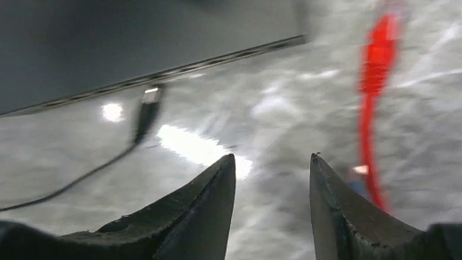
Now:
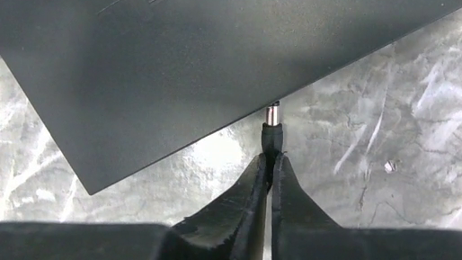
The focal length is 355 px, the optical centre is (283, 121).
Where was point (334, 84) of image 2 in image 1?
[199, 76]
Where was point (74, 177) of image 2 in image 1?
out of view
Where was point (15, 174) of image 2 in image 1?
out of view
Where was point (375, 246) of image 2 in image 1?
on the gripper
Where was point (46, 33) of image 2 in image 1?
out of view
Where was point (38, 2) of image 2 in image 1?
out of view
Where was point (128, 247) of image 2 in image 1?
on the gripper
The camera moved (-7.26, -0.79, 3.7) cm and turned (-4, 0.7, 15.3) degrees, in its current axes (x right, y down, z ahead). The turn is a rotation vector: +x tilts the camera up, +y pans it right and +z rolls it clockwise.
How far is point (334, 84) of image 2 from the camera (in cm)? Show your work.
In image 1: (199, 76)
Lens distortion: small
Without the rotation = (199, 76) rotated by (4, -0.7, -15.3) degrees = (181, 75)
Disparity in x = 181 - 334 = -153 px
Pixels from centre = 181 - 283 = -102 px
Depth = (focal length * move right - pixels from centre * move ahead) / disparity = (355 * (-7.26) - (-102) * 3.7) / (-153) = (-2577.3 - (-377.4)) / (-153) = -2199.9 / (-153) = 14.4 cm
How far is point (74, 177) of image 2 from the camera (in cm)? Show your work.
In image 1: out of view, so can't triangulate
Depth by eye ~ 16.1 cm
